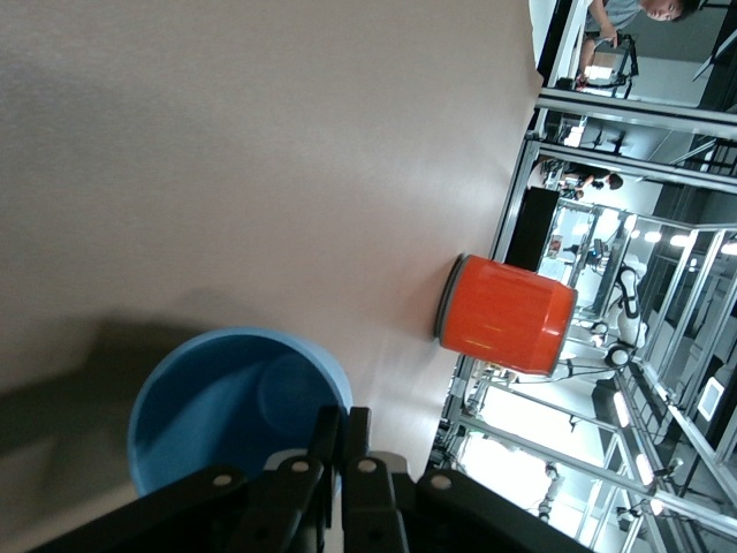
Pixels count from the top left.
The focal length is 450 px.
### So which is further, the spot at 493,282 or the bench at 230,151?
The spot at 493,282

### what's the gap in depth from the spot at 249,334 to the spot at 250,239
Approximately 5.3 cm

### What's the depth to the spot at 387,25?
Approximately 29.7 cm

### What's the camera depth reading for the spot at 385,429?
Approximately 65.4 cm

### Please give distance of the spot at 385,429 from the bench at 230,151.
Approximately 54.0 cm

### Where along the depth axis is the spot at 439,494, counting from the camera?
Approximately 10.6 cm

